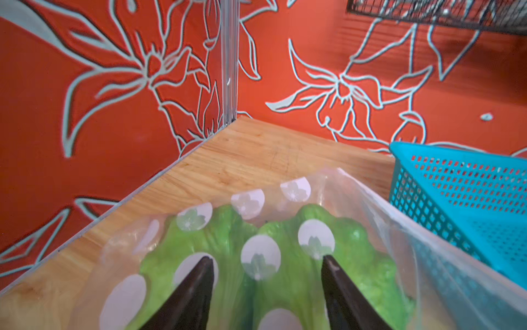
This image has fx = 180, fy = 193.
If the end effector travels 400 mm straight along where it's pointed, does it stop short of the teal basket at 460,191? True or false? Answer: False.
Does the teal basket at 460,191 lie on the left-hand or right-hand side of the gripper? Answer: Right.
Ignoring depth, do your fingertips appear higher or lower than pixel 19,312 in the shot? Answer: Higher.
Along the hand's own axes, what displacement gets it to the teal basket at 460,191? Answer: Right by 337 mm, then down by 104 mm, then forward by 200 mm.
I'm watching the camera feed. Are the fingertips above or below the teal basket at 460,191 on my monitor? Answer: Below.
